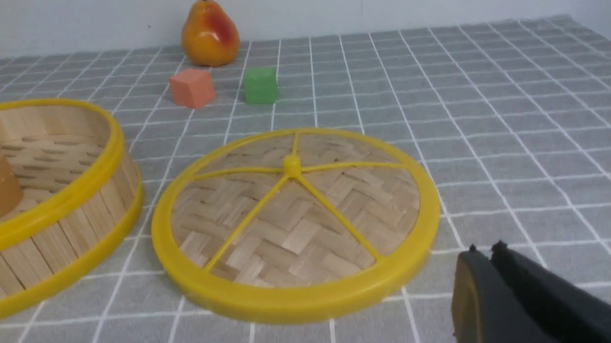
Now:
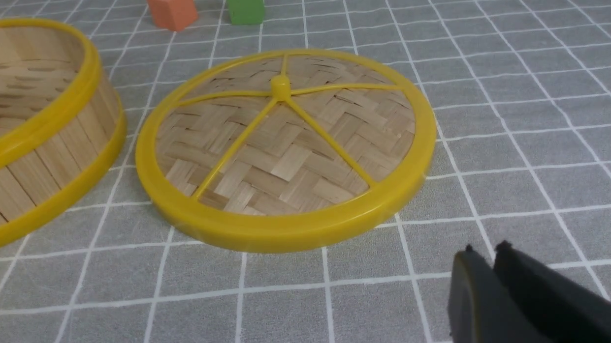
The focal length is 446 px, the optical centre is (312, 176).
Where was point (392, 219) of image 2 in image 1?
[399, 293]
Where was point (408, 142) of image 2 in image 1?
[413, 218]
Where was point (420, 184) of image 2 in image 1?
[425, 258]
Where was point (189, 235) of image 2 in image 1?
[200, 305]
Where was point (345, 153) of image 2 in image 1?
[353, 227]
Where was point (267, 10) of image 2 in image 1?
[280, 91]
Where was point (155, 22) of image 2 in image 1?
[175, 100]
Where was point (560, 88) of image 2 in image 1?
[558, 168]
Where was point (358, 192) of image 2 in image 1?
[365, 266]
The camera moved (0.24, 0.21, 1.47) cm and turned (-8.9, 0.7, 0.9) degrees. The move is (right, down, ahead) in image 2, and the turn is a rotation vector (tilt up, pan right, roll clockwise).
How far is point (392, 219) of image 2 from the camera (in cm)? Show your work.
Same point in image 1: (399, 293)
Lens distortion: small
Corrected for the turn = (399, 293) rotated by (8.9, -0.7, -0.9) degrees = (392, 220)
Parallax in y = 220 - 219 = 1 px, too small to triangulate
Estimated depth ≈ 28.4 cm
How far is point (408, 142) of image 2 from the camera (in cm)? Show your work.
Same point in image 1: (413, 218)
Lens distortion: small
Corrected for the turn = (413, 218) rotated by (8.9, -0.7, -0.9) degrees = (407, 147)
Parallax in y = 147 - 142 = 5 px, too small to triangulate
Estimated depth ≈ 30.5 cm
